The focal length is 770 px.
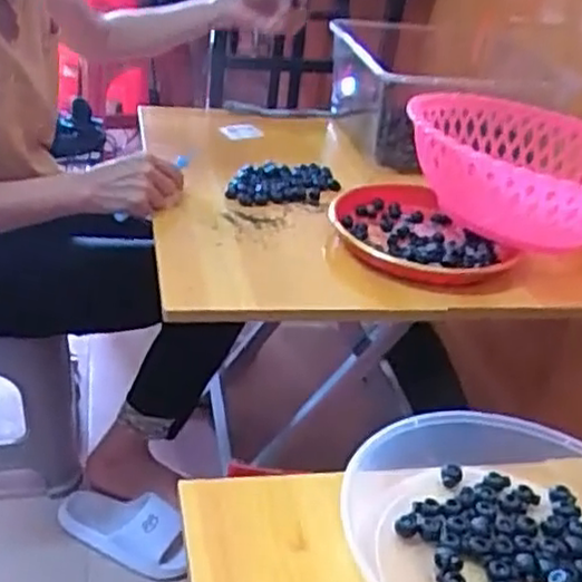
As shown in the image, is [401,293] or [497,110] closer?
[401,293]

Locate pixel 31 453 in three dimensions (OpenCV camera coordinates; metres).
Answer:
(-0.399, 0.249, 1.152)

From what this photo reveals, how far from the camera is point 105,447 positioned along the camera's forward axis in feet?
3.921

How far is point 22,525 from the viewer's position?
1153 millimetres

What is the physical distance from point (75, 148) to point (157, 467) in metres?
0.768

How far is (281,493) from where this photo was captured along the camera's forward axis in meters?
0.563

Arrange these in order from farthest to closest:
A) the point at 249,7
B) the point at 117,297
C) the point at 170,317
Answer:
the point at 249,7, the point at 117,297, the point at 170,317

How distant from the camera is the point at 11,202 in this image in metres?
0.864

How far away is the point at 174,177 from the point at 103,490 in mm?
518

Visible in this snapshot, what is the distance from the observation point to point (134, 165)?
913mm

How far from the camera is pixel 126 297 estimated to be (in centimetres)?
102.6

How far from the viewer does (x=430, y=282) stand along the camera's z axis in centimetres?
87.5

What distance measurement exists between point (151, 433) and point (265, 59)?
2.739 ft

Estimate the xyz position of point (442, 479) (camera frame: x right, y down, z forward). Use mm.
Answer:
(114, 145, 607)

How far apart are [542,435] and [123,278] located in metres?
0.594

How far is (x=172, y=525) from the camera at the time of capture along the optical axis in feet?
3.689

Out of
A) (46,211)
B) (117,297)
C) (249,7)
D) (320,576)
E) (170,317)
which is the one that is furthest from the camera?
(249,7)

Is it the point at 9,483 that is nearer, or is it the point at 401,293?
the point at 401,293

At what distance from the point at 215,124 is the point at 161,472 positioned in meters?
0.572

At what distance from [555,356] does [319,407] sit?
0.417 metres

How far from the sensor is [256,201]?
101.9 cm

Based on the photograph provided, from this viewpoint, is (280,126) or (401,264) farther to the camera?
(280,126)

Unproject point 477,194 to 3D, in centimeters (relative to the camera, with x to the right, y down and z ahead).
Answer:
(20.5, -10.8, 89.3)
